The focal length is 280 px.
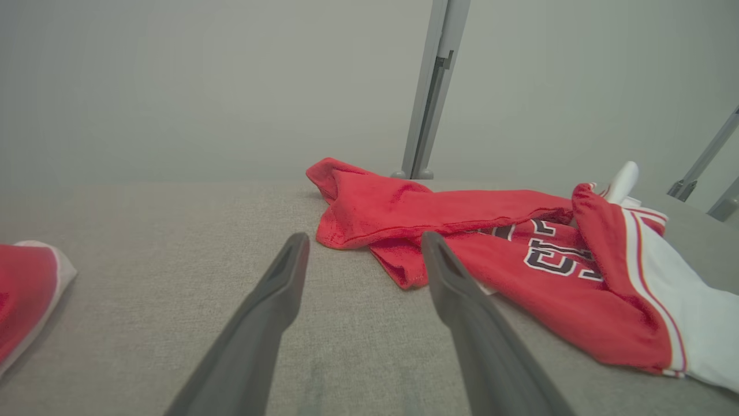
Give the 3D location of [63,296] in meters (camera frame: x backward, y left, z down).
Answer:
(-0.173, 0.196, 0.049)

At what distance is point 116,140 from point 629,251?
751mm

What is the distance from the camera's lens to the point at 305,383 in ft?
0.484

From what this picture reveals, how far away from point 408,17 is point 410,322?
53.0 centimetres

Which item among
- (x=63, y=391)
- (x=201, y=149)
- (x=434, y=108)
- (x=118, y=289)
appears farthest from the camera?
(x=434, y=108)

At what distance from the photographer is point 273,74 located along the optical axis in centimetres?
50.4

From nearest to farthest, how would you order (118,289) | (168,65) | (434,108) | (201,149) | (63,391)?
1. (63,391)
2. (118,289)
3. (168,65)
4. (201,149)
5. (434,108)

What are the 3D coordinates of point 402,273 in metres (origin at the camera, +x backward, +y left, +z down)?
(-0.211, -0.025, 0.039)

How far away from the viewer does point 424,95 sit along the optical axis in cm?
59.2

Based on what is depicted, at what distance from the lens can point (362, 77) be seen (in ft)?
1.771

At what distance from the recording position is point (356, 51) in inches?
20.13

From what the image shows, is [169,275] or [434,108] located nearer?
[169,275]

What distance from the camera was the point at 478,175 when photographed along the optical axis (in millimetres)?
745

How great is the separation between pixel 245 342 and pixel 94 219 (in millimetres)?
283

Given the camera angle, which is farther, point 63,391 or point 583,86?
point 583,86

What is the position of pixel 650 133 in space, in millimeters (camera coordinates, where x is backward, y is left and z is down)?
(-764, -792, -243)

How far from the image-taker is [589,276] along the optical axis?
224 millimetres

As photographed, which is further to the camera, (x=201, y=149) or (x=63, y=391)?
(x=201, y=149)

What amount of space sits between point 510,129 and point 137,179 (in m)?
0.820

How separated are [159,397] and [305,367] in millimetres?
71

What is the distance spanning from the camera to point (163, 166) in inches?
21.72

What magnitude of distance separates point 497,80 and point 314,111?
394 mm

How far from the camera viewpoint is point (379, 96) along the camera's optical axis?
568 mm
